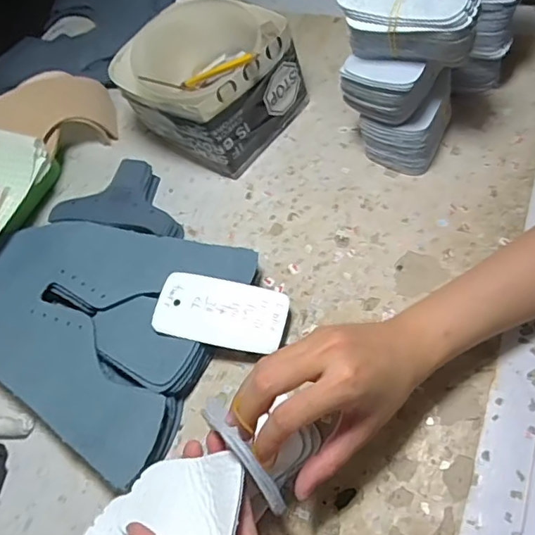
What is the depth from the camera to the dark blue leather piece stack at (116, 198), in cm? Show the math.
Edge pixels: (48, 216), (183, 233)
Physical size across the view ≈ 13.7 cm
Size in the image = √((183 - 48)² + (233 - 216)²) = 136 px
Focal length ≈ 530 px
Distance = focal length × physical size / size in the image = 530 × 13.7 / 136 = 53.4 cm
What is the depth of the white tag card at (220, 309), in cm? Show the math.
Edge pixels: (157, 300), (285, 328)
Physical size across the view ≈ 10.7 cm
Size in the image = √((285 - 157)² + (328 - 300)²) = 131 px
Distance = focal length × physical size / size in the image = 530 × 10.7 / 131 = 43.3 cm
